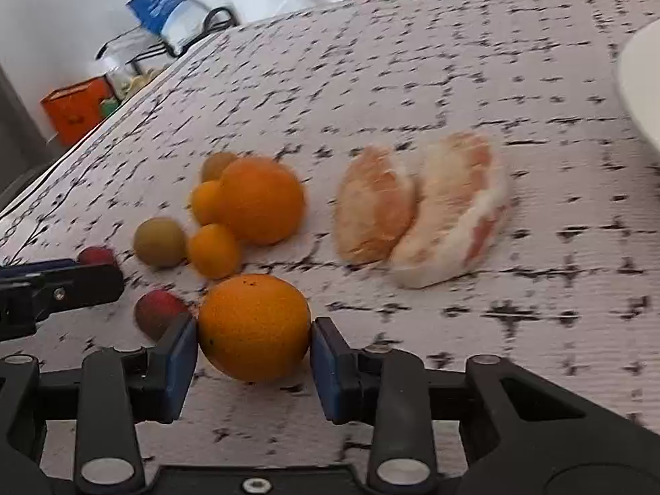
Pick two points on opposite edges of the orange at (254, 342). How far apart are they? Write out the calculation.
Physical span ≈ 3.1 cm
Opposite edges: (254, 273), (254, 383)
Span in pixels = 383 - 273 = 110 px
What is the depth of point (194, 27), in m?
1.85
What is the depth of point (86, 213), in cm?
32.9
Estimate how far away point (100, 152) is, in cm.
41.1
